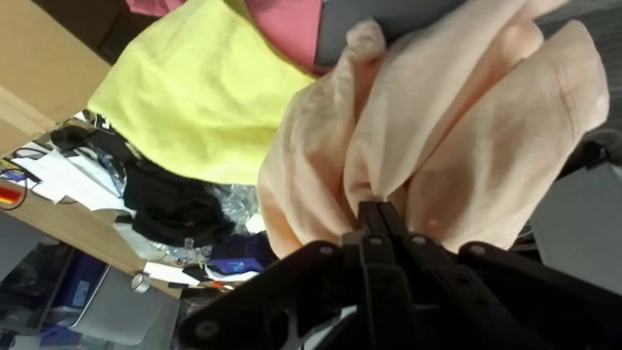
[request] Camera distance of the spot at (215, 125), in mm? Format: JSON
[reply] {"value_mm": 321}
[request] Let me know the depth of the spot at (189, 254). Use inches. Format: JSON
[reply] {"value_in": 50.8}
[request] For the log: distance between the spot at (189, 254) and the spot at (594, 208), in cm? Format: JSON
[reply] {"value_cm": 172.0}
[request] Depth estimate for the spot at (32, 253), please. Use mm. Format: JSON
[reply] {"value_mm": 3010}
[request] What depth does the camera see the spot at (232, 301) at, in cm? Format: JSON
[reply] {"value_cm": 9.5}
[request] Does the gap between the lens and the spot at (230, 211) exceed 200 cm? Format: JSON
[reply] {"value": false}
